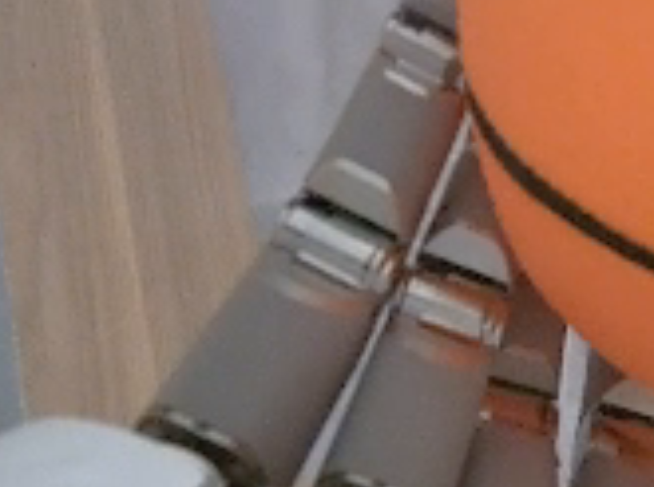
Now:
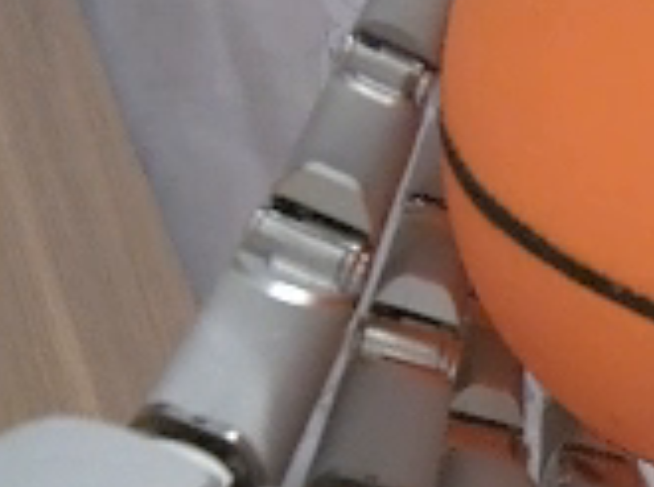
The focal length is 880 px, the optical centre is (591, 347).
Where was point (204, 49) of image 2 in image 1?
out of view
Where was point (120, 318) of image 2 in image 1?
[159, 113]
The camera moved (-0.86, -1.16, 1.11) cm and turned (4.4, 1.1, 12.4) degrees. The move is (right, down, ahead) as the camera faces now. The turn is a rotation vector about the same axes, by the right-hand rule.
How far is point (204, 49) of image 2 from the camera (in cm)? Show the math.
In image 1: out of view, so can't triangulate
Estimated depth ≈ 60.3 cm
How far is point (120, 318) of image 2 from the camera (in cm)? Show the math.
In image 1: (159, 113)
Lens distortion: small, but non-square pixels can throw off triangulation
Estimated depth ≈ 42.8 cm
